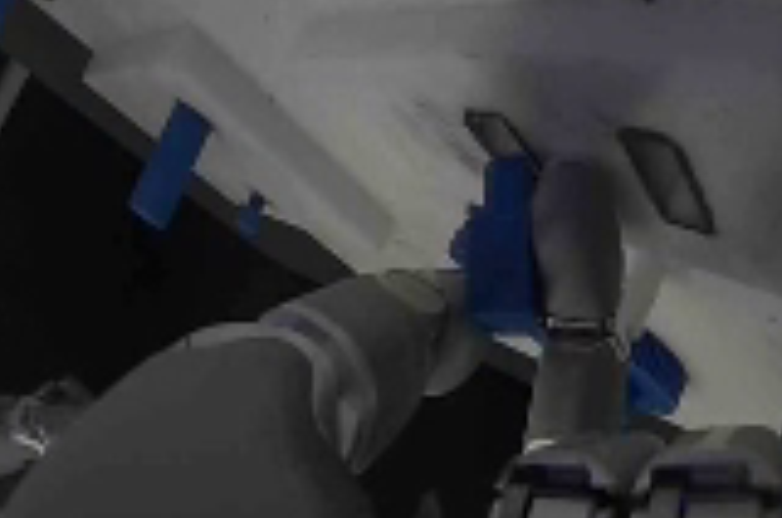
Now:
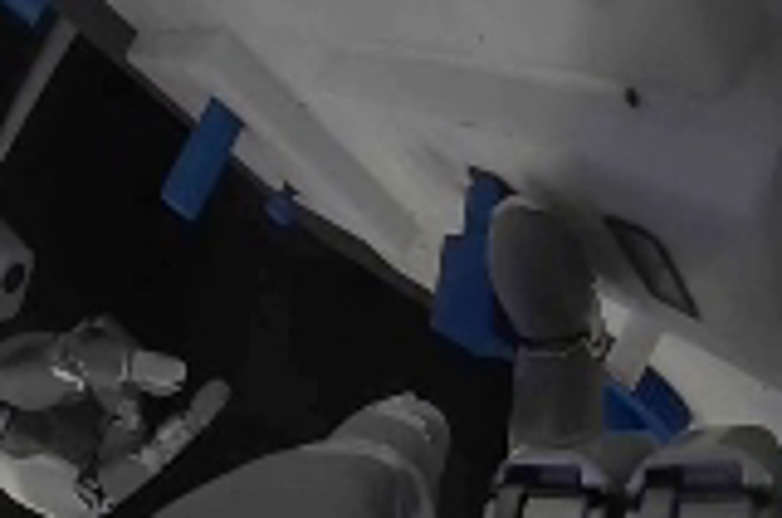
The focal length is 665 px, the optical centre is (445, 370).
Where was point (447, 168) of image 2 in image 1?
[438, 121]
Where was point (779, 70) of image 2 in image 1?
out of view
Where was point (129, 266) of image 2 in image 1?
[89, 316]
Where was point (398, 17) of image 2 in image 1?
out of view
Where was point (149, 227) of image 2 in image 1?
[107, 274]
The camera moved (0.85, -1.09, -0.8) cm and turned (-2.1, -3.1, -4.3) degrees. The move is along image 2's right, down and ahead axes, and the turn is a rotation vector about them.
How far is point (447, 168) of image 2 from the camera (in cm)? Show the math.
In image 1: (438, 121)
Lens distortion: too large to triangulate
Depth by eye ≈ 13.9 cm
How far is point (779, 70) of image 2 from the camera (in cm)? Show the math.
In image 1: out of view, so can't triangulate
Depth by eye ≈ 6.2 cm
